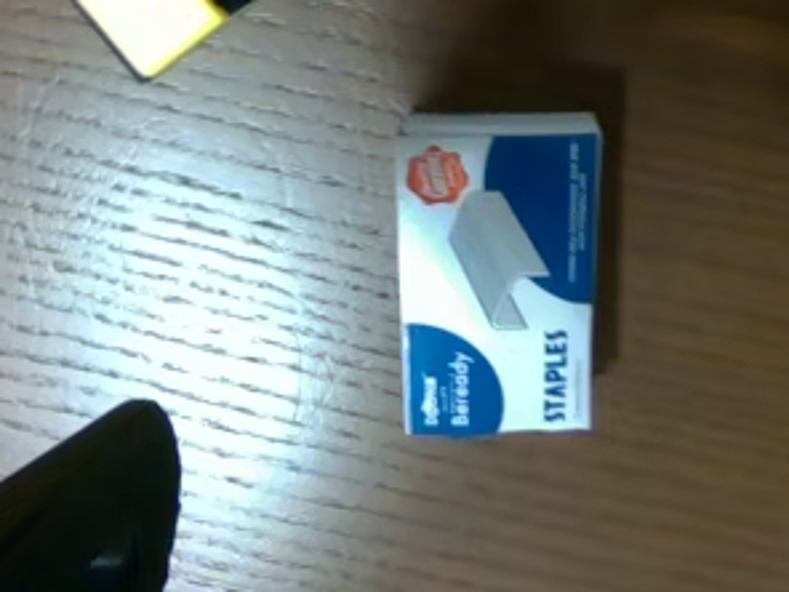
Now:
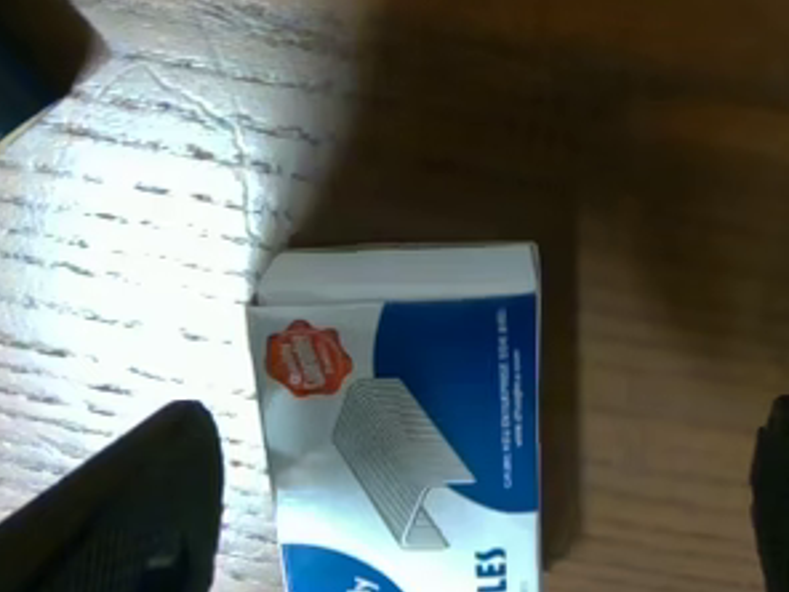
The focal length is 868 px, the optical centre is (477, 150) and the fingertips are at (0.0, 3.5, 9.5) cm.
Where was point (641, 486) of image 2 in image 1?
[663, 312]
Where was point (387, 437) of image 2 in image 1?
[488, 238]
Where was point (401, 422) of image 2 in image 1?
[499, 226]
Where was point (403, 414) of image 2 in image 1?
[501, 220]
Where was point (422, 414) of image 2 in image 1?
[515, 220]
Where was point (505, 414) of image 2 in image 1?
[572, 223]
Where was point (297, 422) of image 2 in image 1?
[424, 224]
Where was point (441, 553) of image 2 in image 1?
[520, 332]
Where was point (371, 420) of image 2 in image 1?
[478, 223]
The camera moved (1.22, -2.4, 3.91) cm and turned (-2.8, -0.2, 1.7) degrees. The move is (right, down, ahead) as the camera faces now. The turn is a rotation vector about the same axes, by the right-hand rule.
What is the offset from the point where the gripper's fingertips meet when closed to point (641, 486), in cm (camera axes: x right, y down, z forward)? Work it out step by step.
Match in image 1: (663, 312)
Lens distortion: small
With the camera's turn undone = (663, 312) rotated by (2.8, 0.2, -1.7) degrees = (669, 263)
Disparity in y = 263 - 486 = -223 px
Pixels from centre = 263 - 150 = 113 px
Depth = (focal length · move down - pixels from centre · move ahead) / disparity = (868 · (-2.4) - 113 · 3.91) / (-223) = (-2083.2 - 441.83) / (-223) = -2525.03 / (-223) = 11.3 cm
Right of the camera = (x - centre x) · depth / focal length = (641 - 477) · 11.3 / 868 = 2.1 cm
Down from the camera = (y - centre y) · depth / focal length = (486 - 150) · 11.3 / 868 = 4.4 cm
From the fingertips = (right, down, depth) - fingertips = (2.1, 4.4, 11.3) - (0.0, 3.5, 9.5) = (2.1, 0.9, 1.8) cm
Between the fingers? maybe
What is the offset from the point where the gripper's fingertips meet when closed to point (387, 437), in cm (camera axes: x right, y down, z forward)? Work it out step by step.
Match in image 1: (488, 238)
Lens distortion: small
With the camera's turn undone = (488, 238) rotated by (2.8, 0.2, -1.7) degrees = (493, 195)
Disparity in y = 195 - 437 = -242 px
Pixels from centre = 195 - 150 = 45 px
Depth = (focal length · move down - pixels from centre · move ahead) / disparity = (868 · (-2.4) - 45 · 3.91) / (-242) = (-2083.2 - 175.95) / (-242) = -2259.15 / (-242) = 9.3 cm
Right of the camera = (x - centre x) · depth / focal length = (387 - 477) · 9.3 / 868 = -1.0 cm
Down from the camera = (y - centre y) · depth / focal length = (437 - 150) · 9.3 / 868 = 3.1 cm
From the fingertips = (right, down, depth) - fingertips = (-1.0, 3.1, 9.3) - (0.0, 3.5, 9.5) = (-1.0, -0.4, -0.2) cm
Between the fingers? yes
